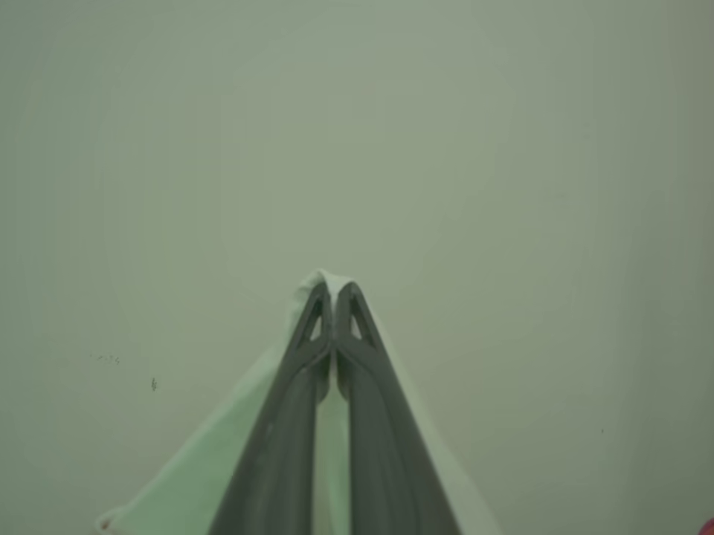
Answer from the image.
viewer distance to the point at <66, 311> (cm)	24
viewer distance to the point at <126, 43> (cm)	39
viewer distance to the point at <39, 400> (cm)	23
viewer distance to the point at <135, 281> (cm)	27
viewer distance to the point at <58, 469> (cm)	23
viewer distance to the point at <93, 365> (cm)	25
